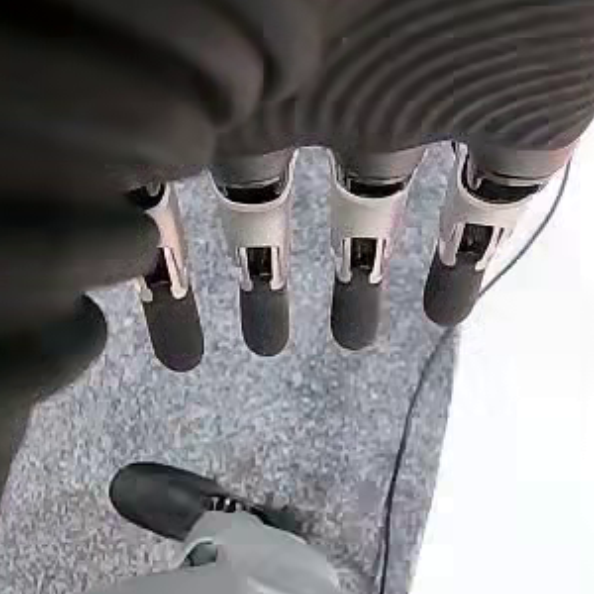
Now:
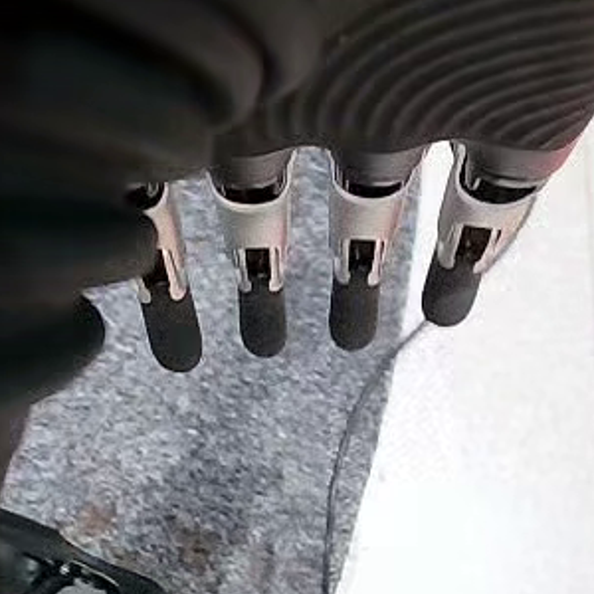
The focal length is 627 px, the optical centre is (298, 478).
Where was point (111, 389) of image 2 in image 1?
[241, 369]
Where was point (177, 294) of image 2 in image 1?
on the gripper
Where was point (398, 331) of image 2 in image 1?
hidden
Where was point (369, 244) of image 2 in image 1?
on the gripper
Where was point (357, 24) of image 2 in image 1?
on the gripper
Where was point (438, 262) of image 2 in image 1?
on the gripper
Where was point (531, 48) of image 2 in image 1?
on the gripper
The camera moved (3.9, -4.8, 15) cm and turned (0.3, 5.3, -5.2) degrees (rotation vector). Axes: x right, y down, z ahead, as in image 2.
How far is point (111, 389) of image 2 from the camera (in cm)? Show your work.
Same point in image 1: (241, 369)
Lens distortion: small
Corrected for the turn = (241, 369) rotated by (-0.3, -5.3, 5.2) degrees = (192, 364)
Parallax in x = 192 - 111 = 81 px
Pixels from centre = 192 - 298 = -106 px
Depth = (focal length · move right - pixels from centre · move ahead) / parallax = (627 · 3.9 - (-106) · 15) / 81 = (2445.3 - (-1590)) / 81 = 4035.3 / 81 = 49.8 cm
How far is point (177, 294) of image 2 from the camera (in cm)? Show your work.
Same point in image 1: it moves with the camera, so can't triangulate
Depth by eye ≈ 15.3 cm
